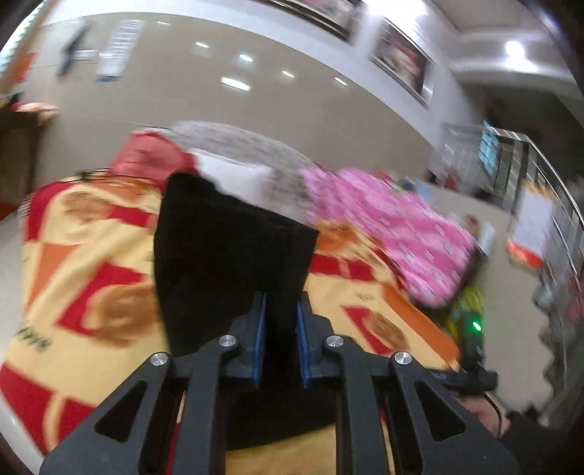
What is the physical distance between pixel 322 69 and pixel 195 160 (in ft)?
3.87

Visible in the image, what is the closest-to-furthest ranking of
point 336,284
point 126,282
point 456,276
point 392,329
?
1. point 126,282
2. point 392,329
3. point 336,284
4. point 456,276

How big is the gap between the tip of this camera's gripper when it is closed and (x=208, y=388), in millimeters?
83

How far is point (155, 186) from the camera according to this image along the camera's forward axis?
0.78m

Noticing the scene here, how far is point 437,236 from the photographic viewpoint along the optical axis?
863mm

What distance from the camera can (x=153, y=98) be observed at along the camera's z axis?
1030 millimetres

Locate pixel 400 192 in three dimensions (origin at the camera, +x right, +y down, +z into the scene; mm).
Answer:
(719, -279, 1192)

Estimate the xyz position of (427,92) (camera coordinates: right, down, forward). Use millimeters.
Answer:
(1550, -1531, 1598)

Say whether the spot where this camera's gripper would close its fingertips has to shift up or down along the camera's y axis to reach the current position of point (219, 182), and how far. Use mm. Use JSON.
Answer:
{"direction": "up", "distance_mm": 279}

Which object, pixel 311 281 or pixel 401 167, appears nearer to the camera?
pixel 311 281

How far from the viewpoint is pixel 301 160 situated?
3.971ft

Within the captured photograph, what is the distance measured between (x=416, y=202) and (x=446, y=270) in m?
0.42

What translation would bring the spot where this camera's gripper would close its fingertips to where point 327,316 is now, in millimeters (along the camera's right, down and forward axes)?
(87, 107, 260)

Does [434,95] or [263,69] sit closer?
[263,69]

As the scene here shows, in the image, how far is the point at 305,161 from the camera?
4.017ft

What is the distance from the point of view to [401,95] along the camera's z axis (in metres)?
1.54

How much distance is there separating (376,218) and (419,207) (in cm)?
27.5

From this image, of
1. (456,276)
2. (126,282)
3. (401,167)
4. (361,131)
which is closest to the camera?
(126,282)

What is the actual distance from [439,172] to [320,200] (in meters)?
1.82

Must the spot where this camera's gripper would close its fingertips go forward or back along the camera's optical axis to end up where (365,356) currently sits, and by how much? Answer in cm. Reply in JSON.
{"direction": "back", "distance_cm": 6.6}

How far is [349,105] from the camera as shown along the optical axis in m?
1.44

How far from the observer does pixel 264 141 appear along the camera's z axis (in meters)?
1.12

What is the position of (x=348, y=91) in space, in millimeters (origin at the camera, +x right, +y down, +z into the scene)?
(526, -1134, 1398)

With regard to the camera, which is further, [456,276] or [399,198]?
[399,198]

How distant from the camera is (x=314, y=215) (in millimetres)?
1190

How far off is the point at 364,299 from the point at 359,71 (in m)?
1.78

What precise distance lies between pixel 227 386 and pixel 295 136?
1541mm
